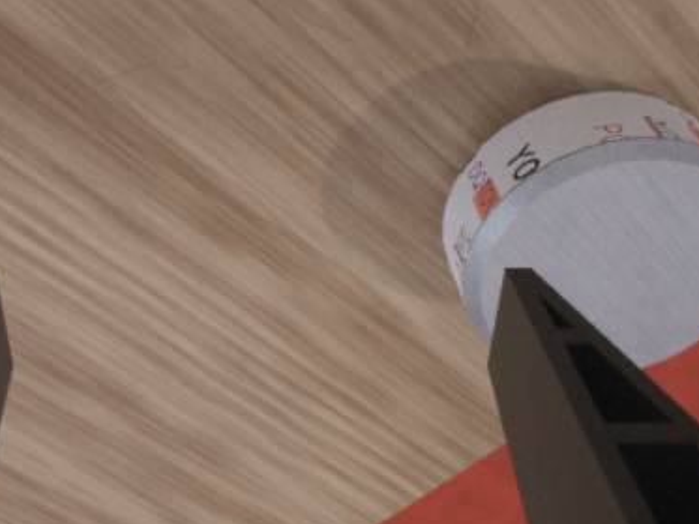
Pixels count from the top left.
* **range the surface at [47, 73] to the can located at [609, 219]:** 0.159 metres.
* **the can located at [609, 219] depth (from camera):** 0.262 metres.
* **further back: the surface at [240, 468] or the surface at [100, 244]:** The surface at [240, 468].
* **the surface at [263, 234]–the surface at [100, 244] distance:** 0.051 metres.
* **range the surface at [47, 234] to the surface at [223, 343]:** 0.072 metres.
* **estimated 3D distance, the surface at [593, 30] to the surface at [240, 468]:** 0.202 metres.
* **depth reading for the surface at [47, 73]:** 0.250 metres.
